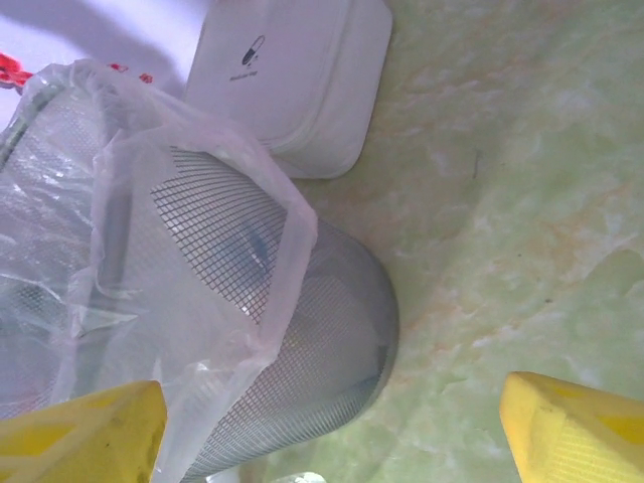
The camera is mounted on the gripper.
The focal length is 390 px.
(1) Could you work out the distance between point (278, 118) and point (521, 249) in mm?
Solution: 260 mm
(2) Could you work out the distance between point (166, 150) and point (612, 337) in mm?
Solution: 307 mm
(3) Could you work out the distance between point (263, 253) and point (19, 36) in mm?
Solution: 624 mm
